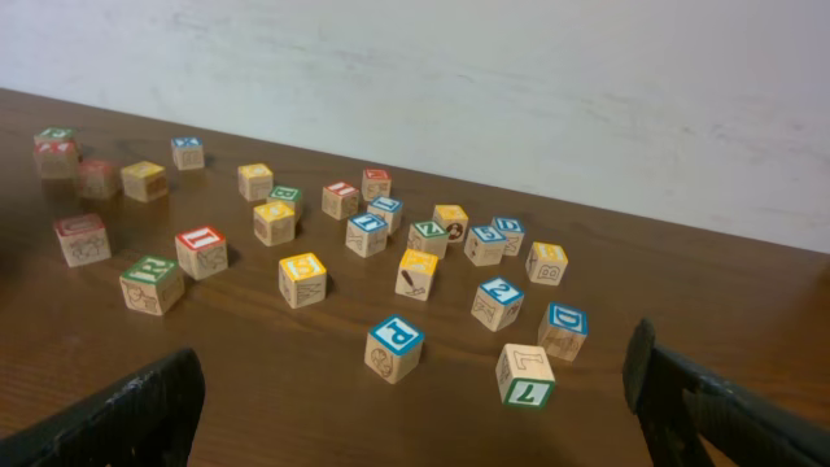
Operator: From the camera's view, the space between the cube at (82, 232) and the yellow block at (419, 261) lies on which side of the cube at (82, 232), left or right?
Robot: Right
Operator: Which way would a fan aimed from the yellow block at (419, 261) at the cube at (82, 232) push the air, right or left as seen by the camera?
Robot: Left
